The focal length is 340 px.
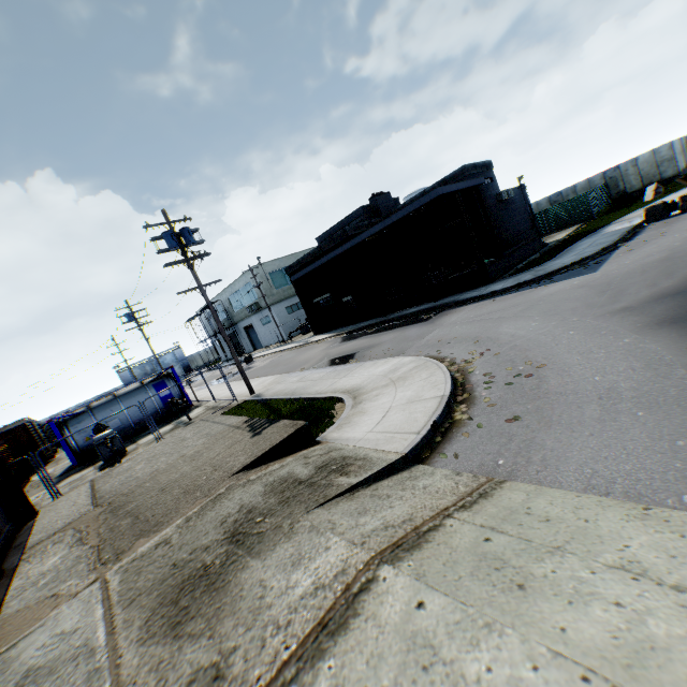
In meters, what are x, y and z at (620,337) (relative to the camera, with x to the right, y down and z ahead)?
(5.86, -0.12, 7.25)

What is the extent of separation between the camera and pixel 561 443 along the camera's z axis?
4926 mm

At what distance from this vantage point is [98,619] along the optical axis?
14.3 ft

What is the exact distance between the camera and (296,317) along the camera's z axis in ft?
146

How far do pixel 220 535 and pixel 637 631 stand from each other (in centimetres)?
477

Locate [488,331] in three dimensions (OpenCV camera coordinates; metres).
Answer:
(4.95, -0.42, 11.68)

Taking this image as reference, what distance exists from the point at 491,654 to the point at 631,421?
160 inches

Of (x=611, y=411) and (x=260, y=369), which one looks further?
(x=260, y=369)

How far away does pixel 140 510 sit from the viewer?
24.2 feet

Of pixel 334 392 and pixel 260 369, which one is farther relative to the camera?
pixel 260 369

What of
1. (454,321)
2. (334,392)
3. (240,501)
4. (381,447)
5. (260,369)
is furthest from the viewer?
(260,369)

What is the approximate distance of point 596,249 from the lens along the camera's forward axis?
16219mm

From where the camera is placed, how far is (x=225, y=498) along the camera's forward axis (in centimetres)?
616

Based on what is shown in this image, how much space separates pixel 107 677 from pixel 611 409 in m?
7.02

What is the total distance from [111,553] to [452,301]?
58.9 feet

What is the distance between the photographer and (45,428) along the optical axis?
114 feet

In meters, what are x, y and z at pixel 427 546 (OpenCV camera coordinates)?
(0.85, 2.05, 3.46)

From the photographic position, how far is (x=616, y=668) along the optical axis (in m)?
1.96

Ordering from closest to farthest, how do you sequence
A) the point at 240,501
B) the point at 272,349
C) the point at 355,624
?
the point at 355,624 < the point at 240,501 < the point at 272,349

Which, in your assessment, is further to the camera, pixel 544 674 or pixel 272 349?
pixel 272 349

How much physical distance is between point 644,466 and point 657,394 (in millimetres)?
1714

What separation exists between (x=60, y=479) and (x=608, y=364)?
23601 mm

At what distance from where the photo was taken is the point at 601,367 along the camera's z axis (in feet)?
21.1
